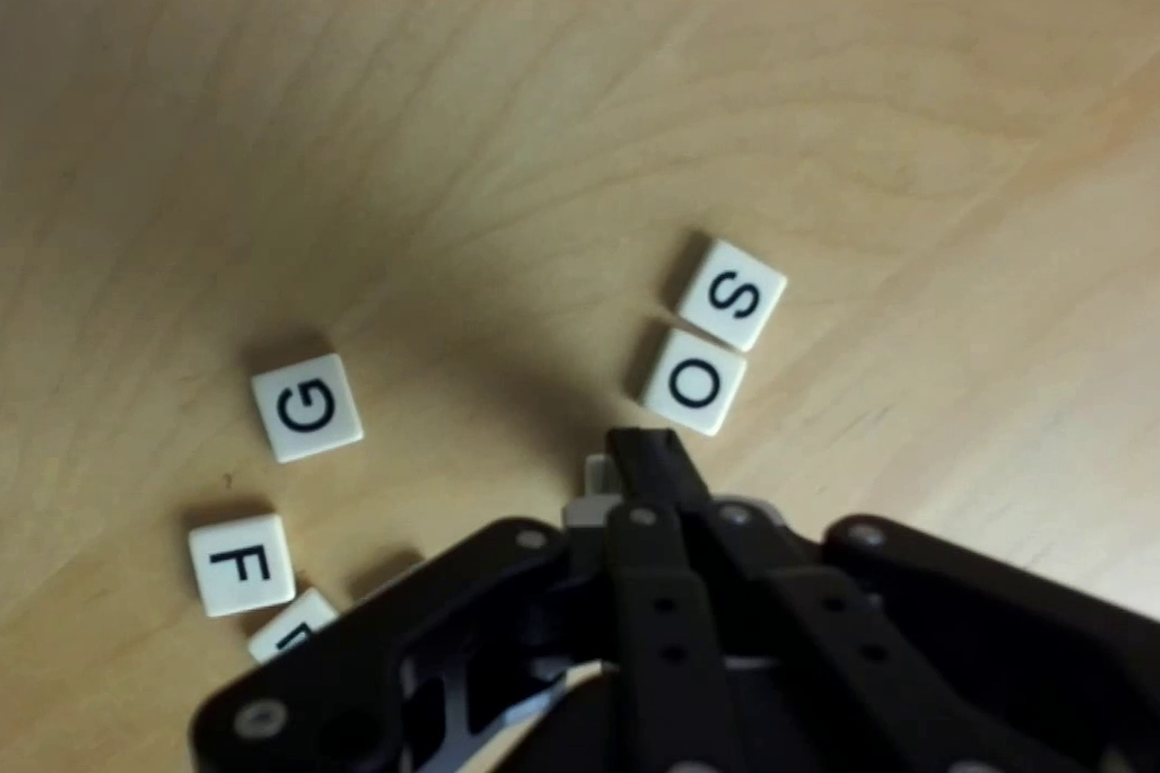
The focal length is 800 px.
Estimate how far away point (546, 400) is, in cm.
17.4
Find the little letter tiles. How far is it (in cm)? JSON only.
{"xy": [308, 411], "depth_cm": 16.4}
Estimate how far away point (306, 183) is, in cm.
16.4
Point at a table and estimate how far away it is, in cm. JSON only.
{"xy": [410, 149], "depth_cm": 16.5}
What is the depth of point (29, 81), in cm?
15.6
